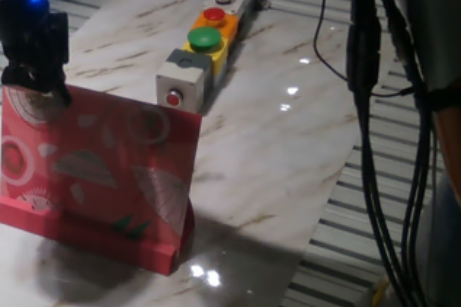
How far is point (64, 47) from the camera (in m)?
0.81
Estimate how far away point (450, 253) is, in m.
0.67
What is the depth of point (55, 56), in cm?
79.1
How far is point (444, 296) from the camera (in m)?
0.67
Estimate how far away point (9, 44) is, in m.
0.74
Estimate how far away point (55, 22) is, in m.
0.80
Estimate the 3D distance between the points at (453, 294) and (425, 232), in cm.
7.0
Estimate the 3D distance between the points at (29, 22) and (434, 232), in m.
0.48
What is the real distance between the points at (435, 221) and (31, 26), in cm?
47.3
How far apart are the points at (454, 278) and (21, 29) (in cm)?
51.8
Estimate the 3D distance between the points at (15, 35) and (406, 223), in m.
0.47
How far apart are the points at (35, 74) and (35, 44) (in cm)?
5.6
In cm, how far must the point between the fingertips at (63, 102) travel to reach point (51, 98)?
2.8
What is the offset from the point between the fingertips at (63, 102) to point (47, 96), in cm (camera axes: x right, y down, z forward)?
-1.7, -0.2, -2.5
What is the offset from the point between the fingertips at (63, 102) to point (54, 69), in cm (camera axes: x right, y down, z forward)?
-0.7, -3.4, -3.3
